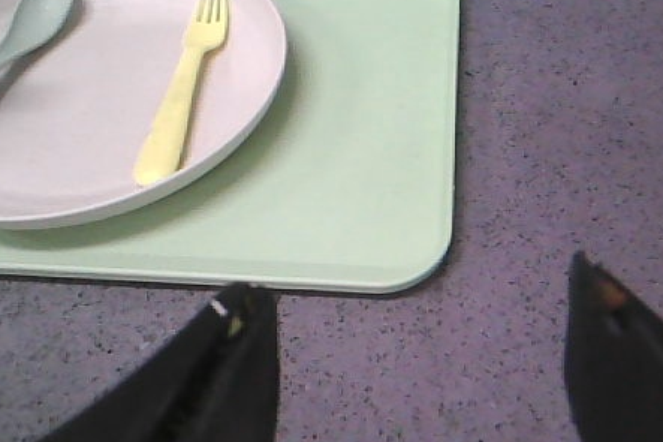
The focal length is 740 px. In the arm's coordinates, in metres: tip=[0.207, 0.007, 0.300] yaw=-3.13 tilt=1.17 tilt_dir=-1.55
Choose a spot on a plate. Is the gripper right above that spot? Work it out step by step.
Plate: pixel (95, 131)
Where the gripper would land: below the picture
Gap right in the picture ≈ -0.181 m
Gap up in the picture ≈ 0.233 m
Picture right, in the arm's axes = (cos(yaw), sin(yaw)) = (cos(-3.13), sin(-3.13)) = (-1.000, -0.012)
Picture up, in the arm's axes = (-sin(yaw), cos(yaw)) = (0.012, -1.000)
Move = gap right · picture right + gap up · picture up = -0.181 · (-1.000, -0.012) + 0.233 · (0.012, -1.000) = (0.184, -0.231) m
Goal = tip + move = (0.207, 0.007) + (0.184, -0.231) = (0.391, -0.224) m
Length of the move = √(0.184² + (-0.231)²) = 0.295 m
Lined up (within 0.02 m)? 0.295 ≥ 0.02, so no
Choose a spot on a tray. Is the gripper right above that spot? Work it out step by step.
Tray: pixel (364, 147)
Where the gripper would land: below the picture
Gap right in the picture ≈ -0.033 m
Gap up in the picture ≈ 0.219 m
Picture right, in the arm's axes = (cos(yaw), sin(yaw)) = (cos(-3.13), sin(-3.13)) = (-1.000, -0.012)
Picture up, in the arm's axes = (-sin(yaw), cos(yaw)) = (0.012, -1.000)
Move = gap right · picture right + gap up · picture up = -0.033 · (-1.000, -0.012) + 0.219 · (0.012, -1.000) = (0.036, -0.219) m
Goal = tip + move = (0.207, 0.007) + (0.036, -0.219) = (0.243, -0.212) m
Length of the move = √(0.036² + (-0.219)²) = 0.222 m
Lined up (within 0.02 m)? 0.222 ≥ 0.02, so no
